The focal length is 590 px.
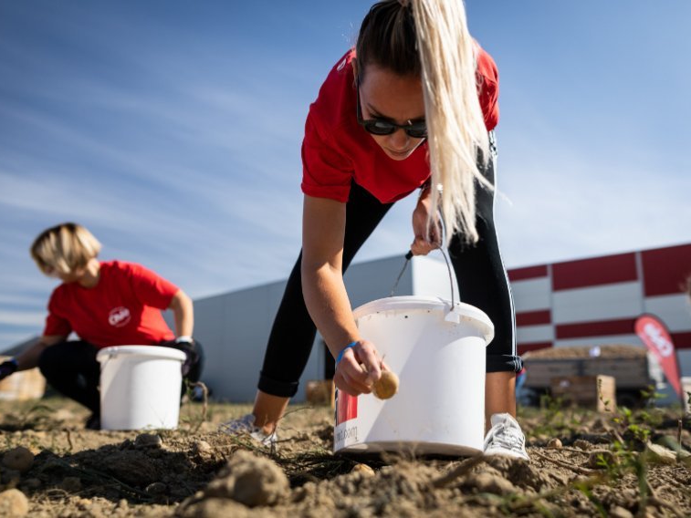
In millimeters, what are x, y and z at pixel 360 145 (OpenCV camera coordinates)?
(43, -338, 1749)

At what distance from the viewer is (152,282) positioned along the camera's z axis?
396cm

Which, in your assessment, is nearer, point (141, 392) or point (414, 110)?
point (414, 110)

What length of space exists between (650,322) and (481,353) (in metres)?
6.80

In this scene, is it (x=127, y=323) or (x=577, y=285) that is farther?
(x=577, y=285)

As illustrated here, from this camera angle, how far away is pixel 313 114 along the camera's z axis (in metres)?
1.83

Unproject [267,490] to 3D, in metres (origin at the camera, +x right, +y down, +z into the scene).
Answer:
(-0.14, 0.43, 1.09)

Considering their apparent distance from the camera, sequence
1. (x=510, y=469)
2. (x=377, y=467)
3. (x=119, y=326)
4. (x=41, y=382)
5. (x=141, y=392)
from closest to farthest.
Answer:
(x=510, y=469) < (x=377, y=467) < (x=141, y=392) < (x=119, y=326) < (x=41, y=382)

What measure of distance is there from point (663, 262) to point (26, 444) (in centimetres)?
1264

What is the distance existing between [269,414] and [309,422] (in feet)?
5.46

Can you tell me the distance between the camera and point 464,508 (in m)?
1.11

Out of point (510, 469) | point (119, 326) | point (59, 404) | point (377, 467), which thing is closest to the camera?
point (510, 469)

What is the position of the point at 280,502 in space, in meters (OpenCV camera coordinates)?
(-0.13, 0.47, 1.14)

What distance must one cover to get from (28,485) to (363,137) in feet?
4.49

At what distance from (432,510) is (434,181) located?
0.75 meters

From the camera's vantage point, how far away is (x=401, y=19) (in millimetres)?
1464

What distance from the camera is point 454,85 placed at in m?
1.40

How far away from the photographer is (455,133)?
1401 mm

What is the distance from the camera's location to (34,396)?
11.4 m

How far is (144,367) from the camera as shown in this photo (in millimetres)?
3348

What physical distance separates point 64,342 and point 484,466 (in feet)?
11.7

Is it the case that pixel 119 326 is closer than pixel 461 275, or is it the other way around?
pixel 461 275

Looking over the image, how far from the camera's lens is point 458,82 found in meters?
1.41
